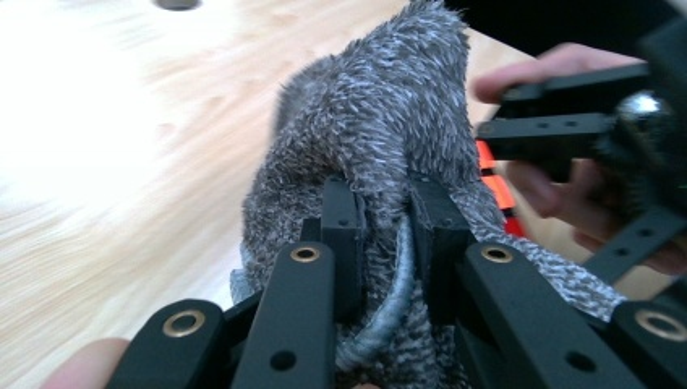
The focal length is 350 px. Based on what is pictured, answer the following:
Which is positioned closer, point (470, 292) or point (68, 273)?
point (470, 292)

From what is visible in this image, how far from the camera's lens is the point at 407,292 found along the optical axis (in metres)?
0.083

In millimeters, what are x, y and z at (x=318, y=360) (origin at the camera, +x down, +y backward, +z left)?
(23, -49, 3)

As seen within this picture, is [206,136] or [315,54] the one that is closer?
[206,136]

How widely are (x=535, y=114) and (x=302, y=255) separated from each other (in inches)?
5.77

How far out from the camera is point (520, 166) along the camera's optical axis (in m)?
0.178

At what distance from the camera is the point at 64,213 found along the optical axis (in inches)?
8.08

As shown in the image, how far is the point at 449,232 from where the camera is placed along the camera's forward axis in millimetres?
78

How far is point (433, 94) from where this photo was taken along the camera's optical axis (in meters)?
0.105

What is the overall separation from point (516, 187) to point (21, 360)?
0.251m

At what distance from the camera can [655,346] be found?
0.052m

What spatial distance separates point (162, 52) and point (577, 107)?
329 mm

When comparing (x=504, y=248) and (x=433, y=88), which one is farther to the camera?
(x=433, y=88)

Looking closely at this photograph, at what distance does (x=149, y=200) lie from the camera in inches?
8.67

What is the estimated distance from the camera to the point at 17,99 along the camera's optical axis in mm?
256

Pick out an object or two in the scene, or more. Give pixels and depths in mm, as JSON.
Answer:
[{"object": "cloth", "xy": [381, 122], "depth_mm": 99}]

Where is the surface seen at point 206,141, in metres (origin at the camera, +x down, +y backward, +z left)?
(-0.039, -0.258, 0.101)

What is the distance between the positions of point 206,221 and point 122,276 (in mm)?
53
